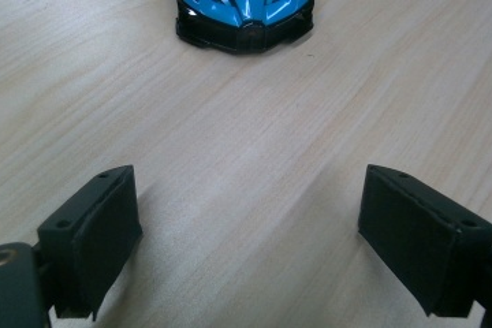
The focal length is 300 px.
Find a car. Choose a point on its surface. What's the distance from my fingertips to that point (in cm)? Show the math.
Where the fingertips would meet: at (245, 184), depth ≈ 11.4 cm
Car: at (238, 26), depth ≈ 13.0 cm
Forward = object depth − fingertip depth = 13.0 − 11.4 = 1.6 cm
Right of the fingertips ≈ -0.2 cm
Down from the fingertips ≈ -6.8 cm
Straight-line distance = √(forward² + right² + down²) = √(1.6² + (-0.2)² + (-6.8)²) = 7.0 cm
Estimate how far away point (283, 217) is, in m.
0.11
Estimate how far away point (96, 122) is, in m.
0.12
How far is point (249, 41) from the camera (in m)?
0.14
